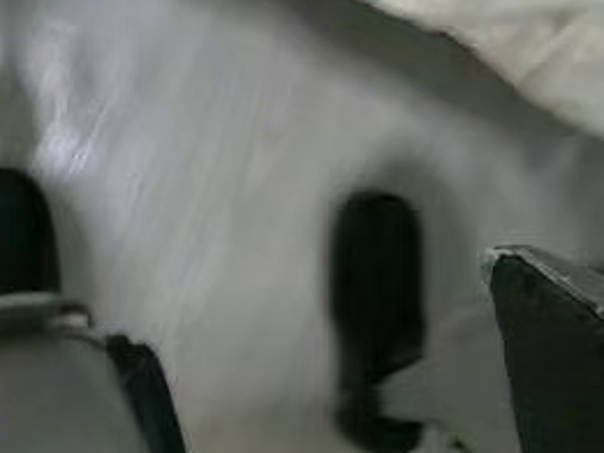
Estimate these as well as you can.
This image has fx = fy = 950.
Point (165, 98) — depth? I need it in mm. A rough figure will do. 618 mm
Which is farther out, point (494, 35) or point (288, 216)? Point (288, 216)
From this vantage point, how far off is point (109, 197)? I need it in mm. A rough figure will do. 622 mm
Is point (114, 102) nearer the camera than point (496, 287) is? No
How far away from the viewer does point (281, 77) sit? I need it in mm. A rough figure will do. 642 mm
